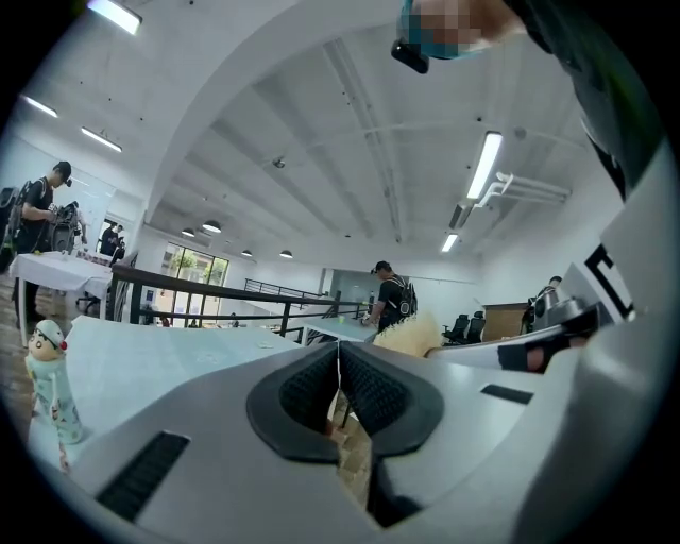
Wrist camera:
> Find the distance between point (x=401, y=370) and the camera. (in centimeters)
6.3
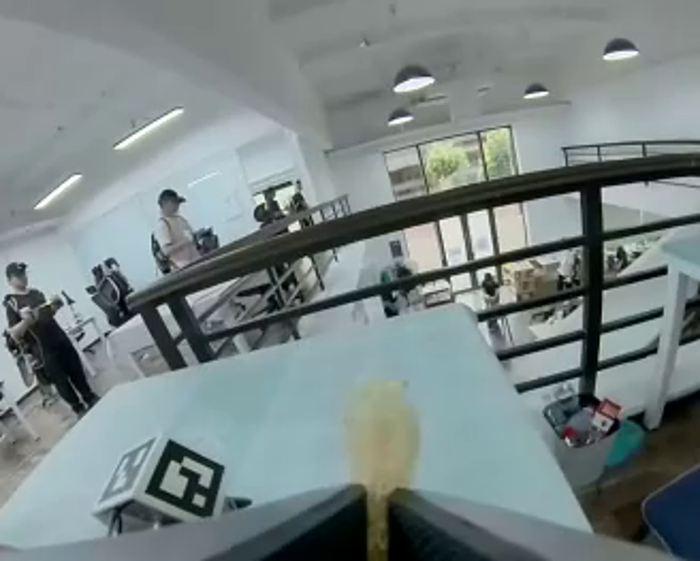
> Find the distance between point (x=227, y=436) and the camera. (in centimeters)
53.9
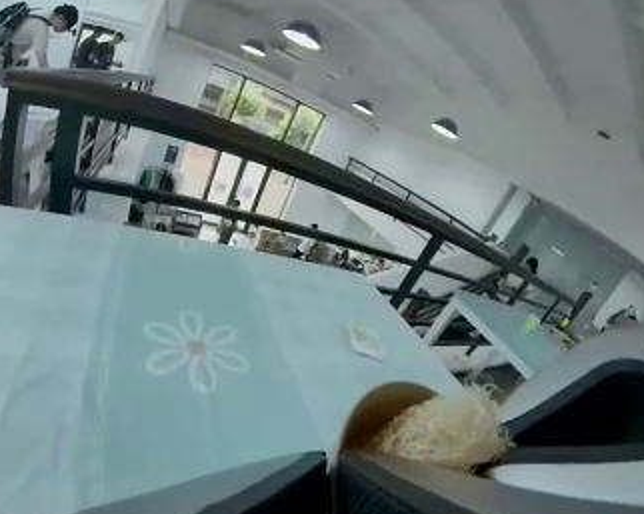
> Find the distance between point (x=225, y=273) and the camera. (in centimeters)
61.0
